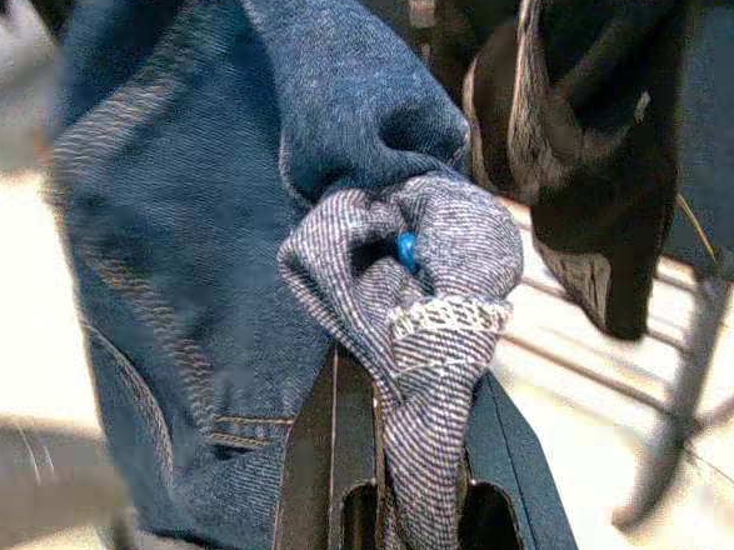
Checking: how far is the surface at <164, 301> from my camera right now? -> 129 mm
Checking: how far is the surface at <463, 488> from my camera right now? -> 69 mm
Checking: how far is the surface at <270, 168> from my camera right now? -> 119 mm
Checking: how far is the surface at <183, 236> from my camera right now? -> 125 mm
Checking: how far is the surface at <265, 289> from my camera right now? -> 119 mm
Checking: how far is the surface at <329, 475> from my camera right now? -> 66 mm
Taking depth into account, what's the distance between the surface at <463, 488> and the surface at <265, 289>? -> 68 mm
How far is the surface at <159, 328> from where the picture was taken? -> 132 mm
